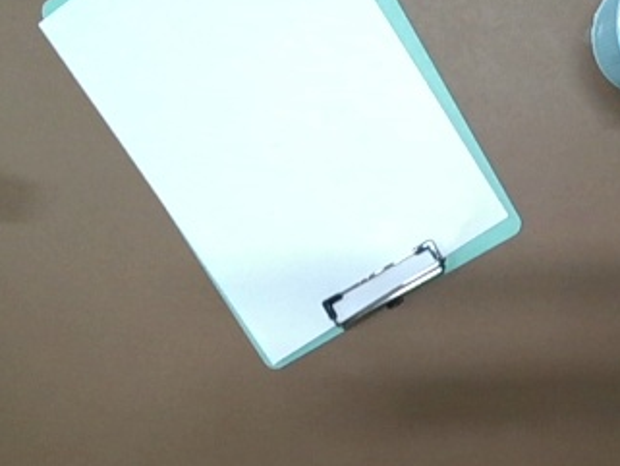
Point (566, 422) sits 54.2 centimeters from the camera.
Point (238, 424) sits 59.5 centimeters from the camera.
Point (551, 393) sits 54.2 centimeters from the camera.
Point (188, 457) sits 60.7 centimeters from the camera.
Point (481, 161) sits 53.1 centimeters from the camera.
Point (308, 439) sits 58.5 centimeters from the camera.
